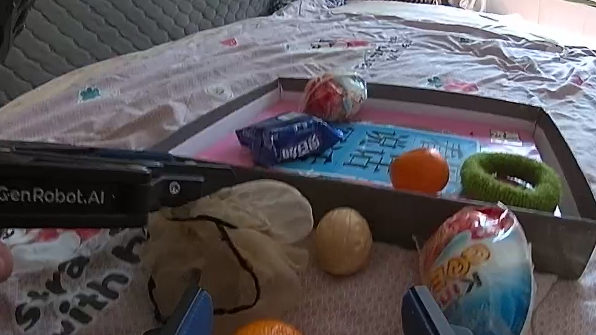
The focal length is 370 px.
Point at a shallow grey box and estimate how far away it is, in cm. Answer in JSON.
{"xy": [562, 243], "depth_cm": 16.2}
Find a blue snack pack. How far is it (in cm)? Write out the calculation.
Pixel: (290, 143)
Opposite edges: (246, 147), (333, 127)
Size in the image = sqrt((333 - 246)**2 + (147 - 127)**2) = 89 px
True size ~ 7.2 cm
Depth = focal length * true size / size in the image = 370 * 7.2 / 89 = 29.9 cm
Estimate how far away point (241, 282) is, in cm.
16.4
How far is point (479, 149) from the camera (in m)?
0.304
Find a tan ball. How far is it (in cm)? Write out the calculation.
Pixel: (344, 240)
Opposite edges: (342, 207), (342, 276)
Size in the image = 276 - 207 = 69 px
True size ~ 3.4 cm
Depth = focal length * true size / size in the image = 370 * 3.4 / 69 = 18.2 cm
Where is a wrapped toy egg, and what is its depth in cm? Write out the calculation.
Pixel: (335, 96)
Opposite edges: (303, 97), (366, 97)
Size in the image = 366 - 303 = 63 px
True size ~ 6.1 cm
Depth = focal length * true size / size in the image = 370 * 6.1 / 63 = 35.8 cm
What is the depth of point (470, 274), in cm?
12.6
